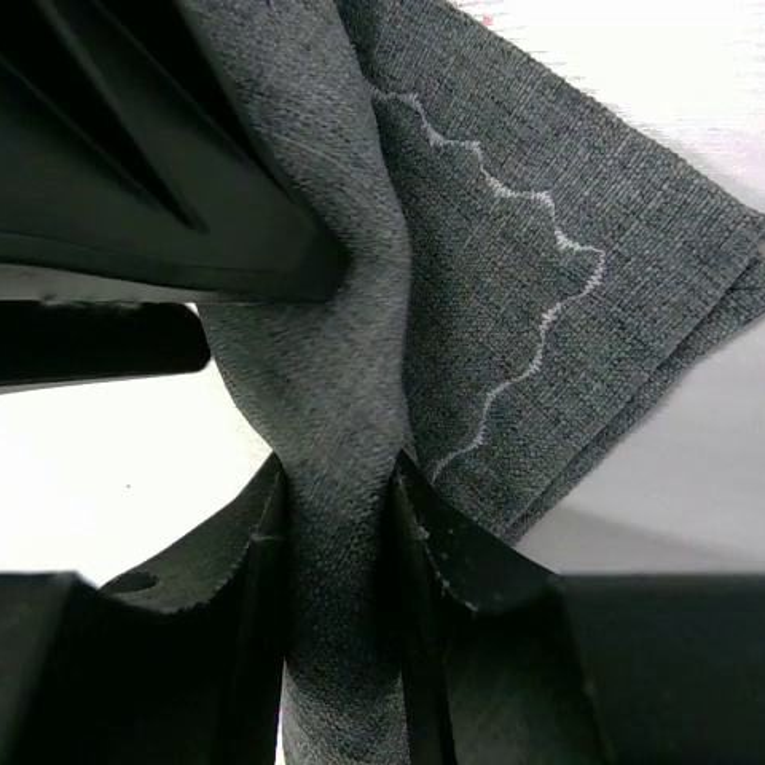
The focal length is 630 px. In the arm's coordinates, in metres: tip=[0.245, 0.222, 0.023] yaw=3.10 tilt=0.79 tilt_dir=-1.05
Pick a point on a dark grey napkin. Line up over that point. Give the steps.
Dark grey napkin: pixel (550, 263)
Spot straight below the gripper: (363, 455)
Offset right in the picture ≈ 0.044 m
Offset up in the picture ≈ 0.049 m
Picture right, in the arm's axes = (cos(yaw), sin(yaw)) = (cos(3.10), sin(3.10)) = (-0.999, 0.042)
Picture up, in the arm's axes = (-sin(yaw), cos(yaw)) = (-0.042, -0.999)
Move = offset right * picture right + offset up * picture up = 0.044 * (-0.999, 0.042) + 0.049 * (-0.042, -0.999) = (-0.046, -0.047) m
Target = tip + move = (0.245, 0.222) + (-0.046, -0.047) = (0.199, 0.175) m
Length of the move = sqrt((-0.046)^2 + (-0.047)^2) = 0.066 m
Lined up before the move (within 0.02 m)? 0.066 >= 0.02, so no
